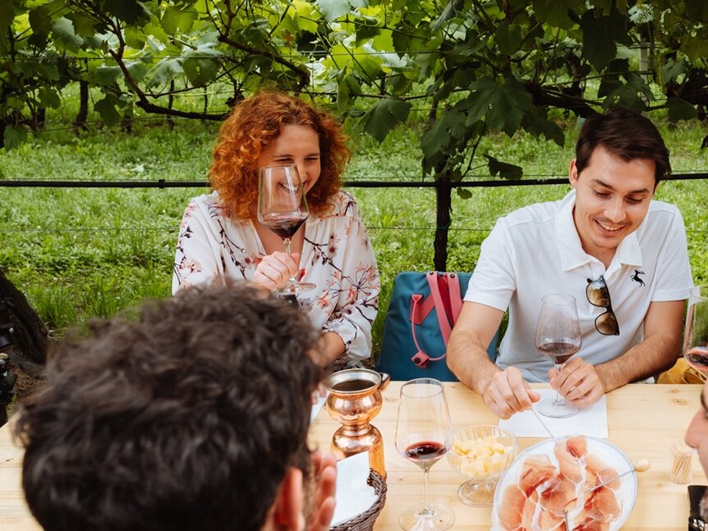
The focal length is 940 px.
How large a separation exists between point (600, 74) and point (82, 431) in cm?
260

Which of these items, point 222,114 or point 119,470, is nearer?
point 119,470

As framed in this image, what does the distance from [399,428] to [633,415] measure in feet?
2.36

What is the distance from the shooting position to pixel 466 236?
6.23 metres

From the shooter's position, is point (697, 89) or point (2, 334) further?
point (697, 89)

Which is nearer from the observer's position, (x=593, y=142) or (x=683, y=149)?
(x=593, y=142)

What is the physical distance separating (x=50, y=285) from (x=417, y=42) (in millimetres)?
3315

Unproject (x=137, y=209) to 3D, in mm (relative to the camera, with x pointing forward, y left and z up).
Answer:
(7348, 1560, 418)

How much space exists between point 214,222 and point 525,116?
1.06 meters

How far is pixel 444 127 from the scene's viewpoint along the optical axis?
3.22m

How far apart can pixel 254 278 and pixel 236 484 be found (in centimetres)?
145

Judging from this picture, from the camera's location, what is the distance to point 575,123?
25.9 ft

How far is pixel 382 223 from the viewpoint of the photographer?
20.9ft

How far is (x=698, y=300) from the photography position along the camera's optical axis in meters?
1.74

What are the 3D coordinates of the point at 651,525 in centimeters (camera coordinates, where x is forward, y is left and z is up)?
(160, -52, -46)

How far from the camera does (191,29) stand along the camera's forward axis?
370cm

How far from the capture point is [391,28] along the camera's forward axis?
11.6 ft

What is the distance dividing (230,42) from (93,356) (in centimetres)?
267

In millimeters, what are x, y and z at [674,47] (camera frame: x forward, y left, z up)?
(3234, -1142, 786)

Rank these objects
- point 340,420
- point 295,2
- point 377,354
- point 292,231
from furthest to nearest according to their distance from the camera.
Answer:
point 377,354 → point 295,2 → point 292,231 → point 340,420

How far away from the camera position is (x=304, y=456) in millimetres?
1113

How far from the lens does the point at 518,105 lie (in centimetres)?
296

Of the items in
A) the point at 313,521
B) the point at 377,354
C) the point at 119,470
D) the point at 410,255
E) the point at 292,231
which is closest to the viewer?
the point at 119,470
